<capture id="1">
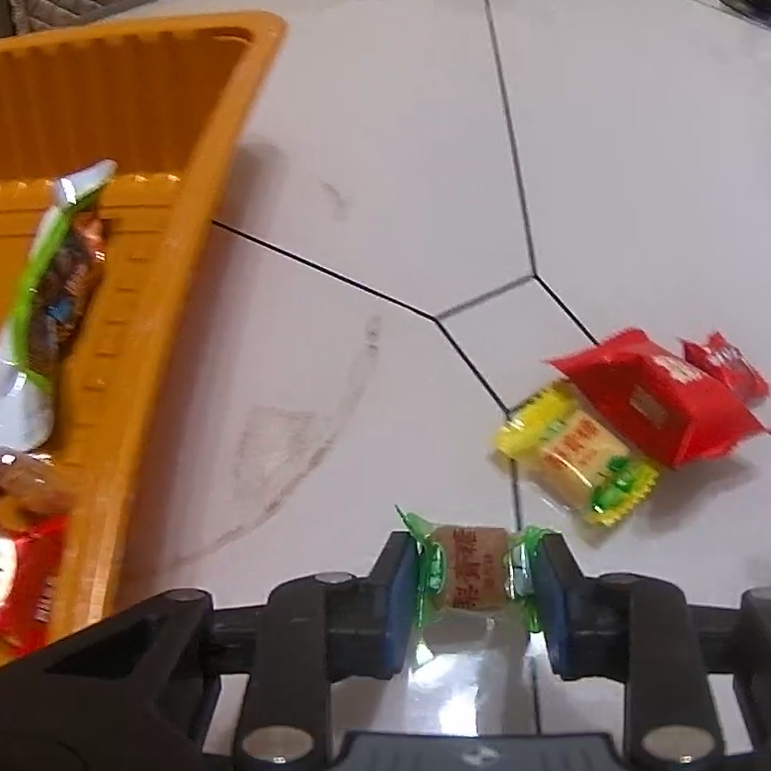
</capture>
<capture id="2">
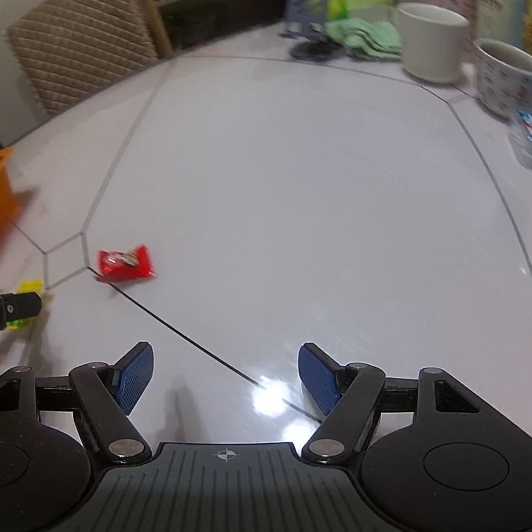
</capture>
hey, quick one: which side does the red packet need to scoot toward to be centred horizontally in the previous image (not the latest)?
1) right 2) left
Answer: 2)
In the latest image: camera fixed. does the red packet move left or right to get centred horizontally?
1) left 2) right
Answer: 2)
